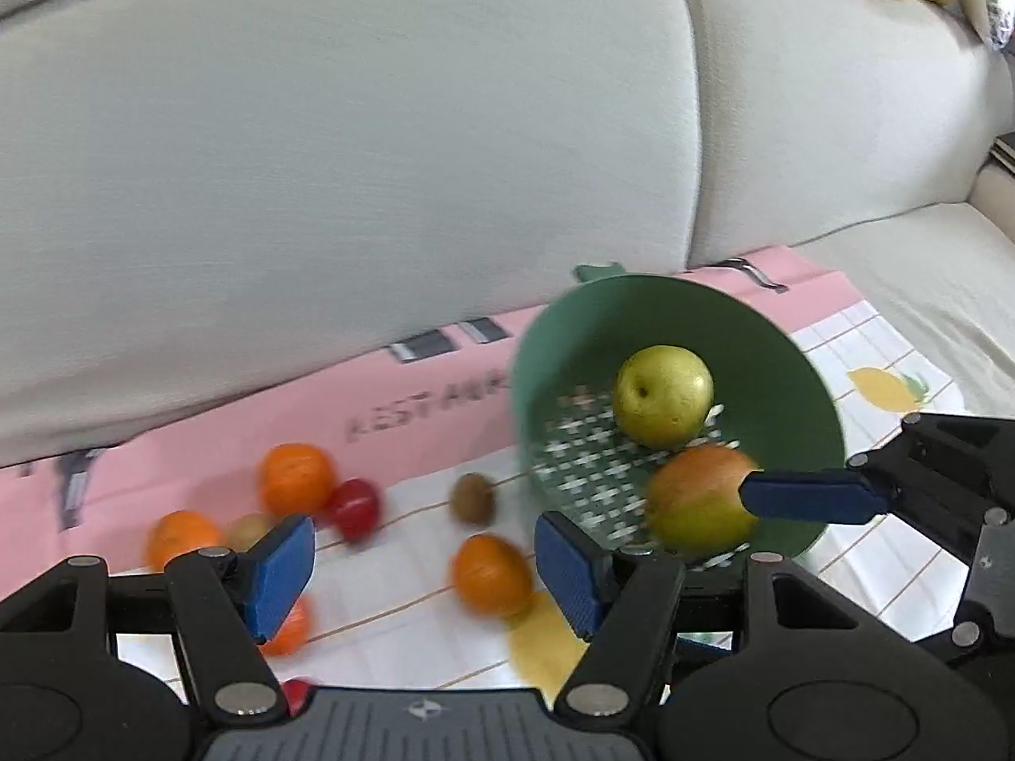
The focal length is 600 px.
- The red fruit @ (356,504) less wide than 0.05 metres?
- Yes
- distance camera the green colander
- I'd say 0.338 metres.
